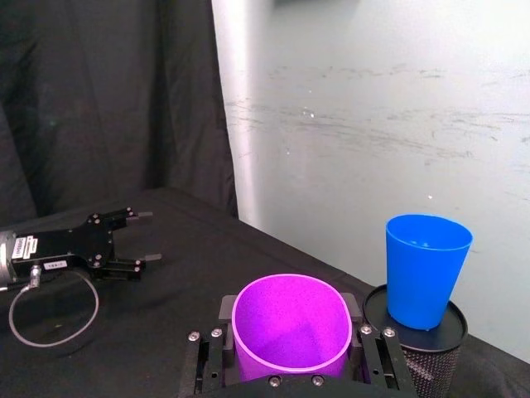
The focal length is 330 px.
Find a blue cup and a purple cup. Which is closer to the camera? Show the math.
Blue cup: pixel (416, 293), depth ≈ 25.3 cm
Purple cup: pixel (291, 322), depth ≈ 16.7 cm
Compare the depths: 16.7 < 25.3
Answer: purple cup
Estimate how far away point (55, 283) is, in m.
0.495
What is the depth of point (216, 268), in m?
0.531
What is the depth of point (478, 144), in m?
0.582
